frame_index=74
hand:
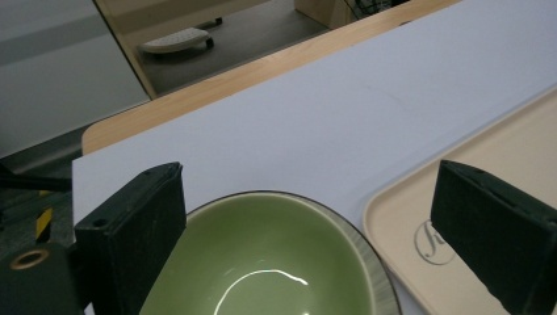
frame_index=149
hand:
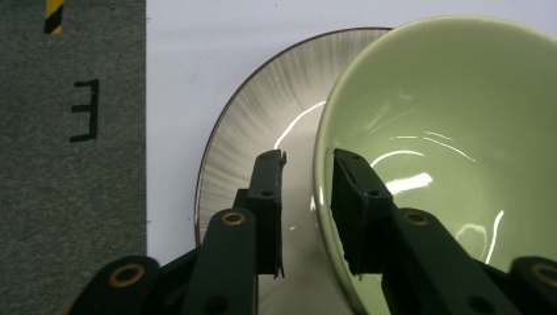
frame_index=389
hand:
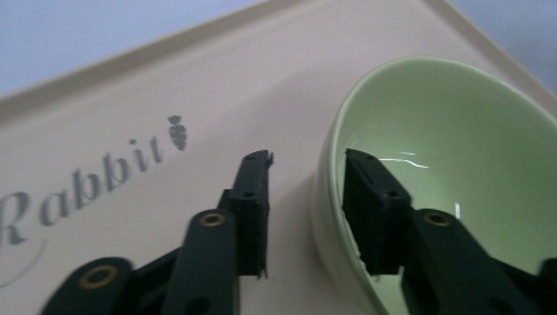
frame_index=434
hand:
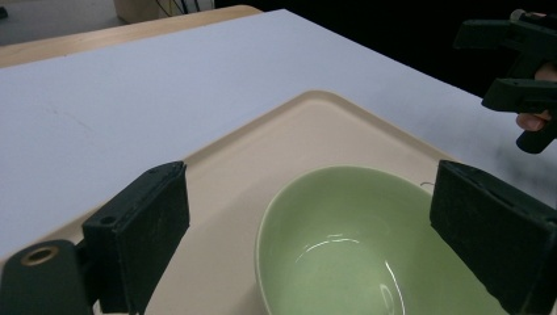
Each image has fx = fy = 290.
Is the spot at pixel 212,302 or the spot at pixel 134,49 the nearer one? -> spot at pixel 212,302
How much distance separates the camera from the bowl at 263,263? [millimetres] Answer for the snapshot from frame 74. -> 205
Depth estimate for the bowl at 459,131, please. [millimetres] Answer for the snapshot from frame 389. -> 131
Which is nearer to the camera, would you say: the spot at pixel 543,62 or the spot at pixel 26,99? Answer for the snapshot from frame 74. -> spot at pixel 543,62
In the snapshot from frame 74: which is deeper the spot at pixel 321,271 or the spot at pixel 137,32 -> spot at pixel 137,32
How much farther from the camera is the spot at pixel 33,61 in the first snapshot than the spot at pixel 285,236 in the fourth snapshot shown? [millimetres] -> 843
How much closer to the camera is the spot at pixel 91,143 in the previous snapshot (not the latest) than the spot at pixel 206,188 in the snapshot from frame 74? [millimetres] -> 143
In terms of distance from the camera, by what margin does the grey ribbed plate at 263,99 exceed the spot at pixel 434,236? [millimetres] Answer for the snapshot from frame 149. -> 82
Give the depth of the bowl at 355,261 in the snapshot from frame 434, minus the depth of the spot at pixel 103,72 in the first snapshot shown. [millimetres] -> -953
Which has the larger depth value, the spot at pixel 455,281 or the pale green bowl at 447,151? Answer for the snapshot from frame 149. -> pale green bowl at 447,151
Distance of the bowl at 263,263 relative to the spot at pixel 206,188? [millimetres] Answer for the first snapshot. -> 101
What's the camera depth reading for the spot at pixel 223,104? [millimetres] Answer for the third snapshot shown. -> 158
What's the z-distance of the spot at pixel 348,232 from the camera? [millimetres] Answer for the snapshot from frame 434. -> 194
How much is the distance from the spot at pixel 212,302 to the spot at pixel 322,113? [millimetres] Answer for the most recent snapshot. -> 226
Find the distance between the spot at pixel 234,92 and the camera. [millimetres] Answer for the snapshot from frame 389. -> 163
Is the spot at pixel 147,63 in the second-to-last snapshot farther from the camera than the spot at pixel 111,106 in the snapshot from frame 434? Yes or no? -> no
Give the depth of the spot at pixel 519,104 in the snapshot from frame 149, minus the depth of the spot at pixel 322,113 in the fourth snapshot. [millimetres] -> -205
